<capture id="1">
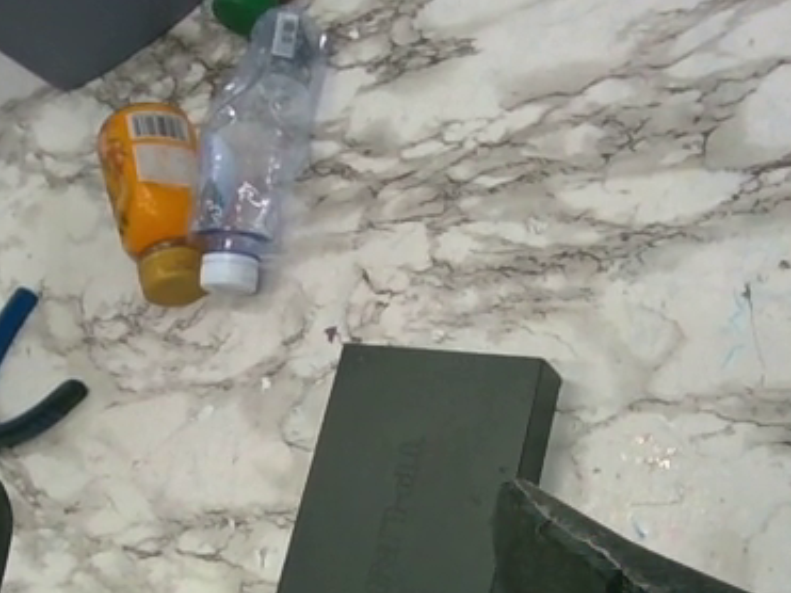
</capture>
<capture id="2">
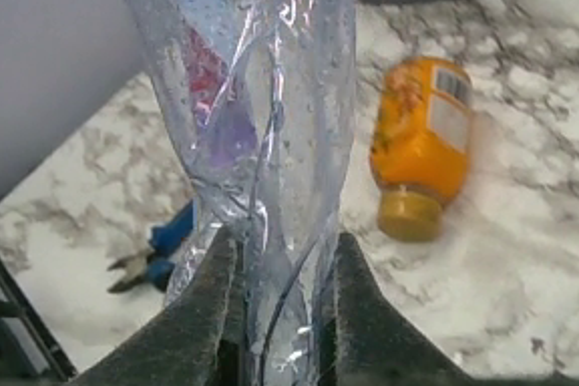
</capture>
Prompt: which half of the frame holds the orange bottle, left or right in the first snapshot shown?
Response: left

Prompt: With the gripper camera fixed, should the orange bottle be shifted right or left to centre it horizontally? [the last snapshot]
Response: left

